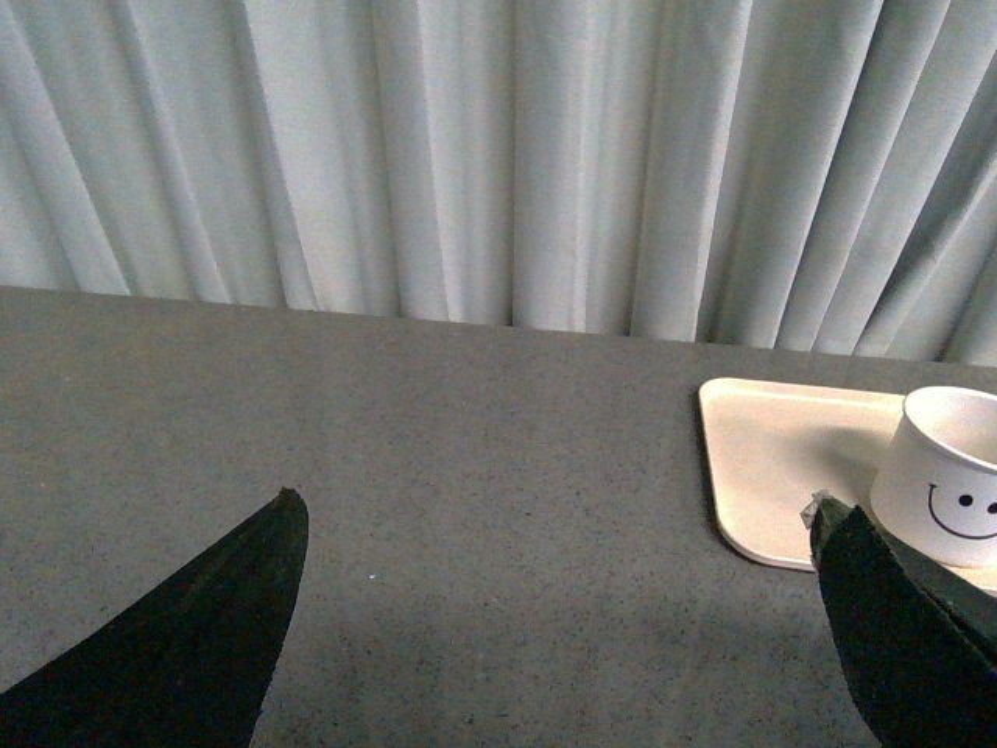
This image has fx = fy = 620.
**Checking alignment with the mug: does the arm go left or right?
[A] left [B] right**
B

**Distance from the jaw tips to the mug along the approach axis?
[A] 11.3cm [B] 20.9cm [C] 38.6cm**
B

